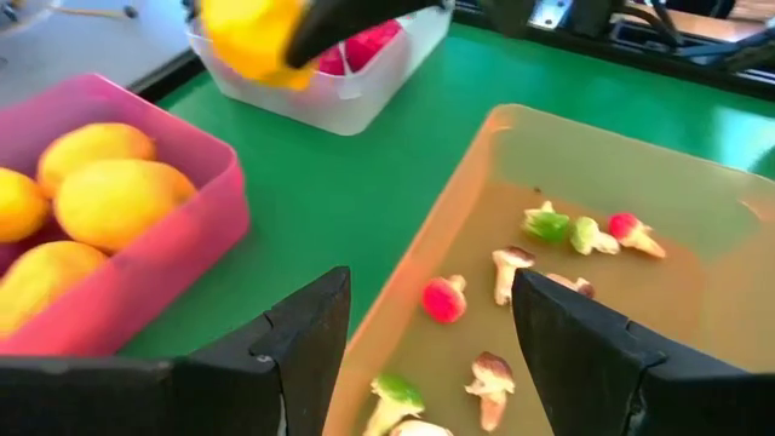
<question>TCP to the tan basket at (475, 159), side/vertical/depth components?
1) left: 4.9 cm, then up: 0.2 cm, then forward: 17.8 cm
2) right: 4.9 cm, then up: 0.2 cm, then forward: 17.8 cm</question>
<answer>2</answer>
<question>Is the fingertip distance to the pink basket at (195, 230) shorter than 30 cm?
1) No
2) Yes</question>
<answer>2</answer>
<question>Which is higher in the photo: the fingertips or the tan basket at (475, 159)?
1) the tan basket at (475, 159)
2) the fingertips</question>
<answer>1</answer>
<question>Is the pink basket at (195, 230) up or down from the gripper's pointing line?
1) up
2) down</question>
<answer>2</answer>
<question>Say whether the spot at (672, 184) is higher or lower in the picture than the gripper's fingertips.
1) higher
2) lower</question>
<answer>1</answer>
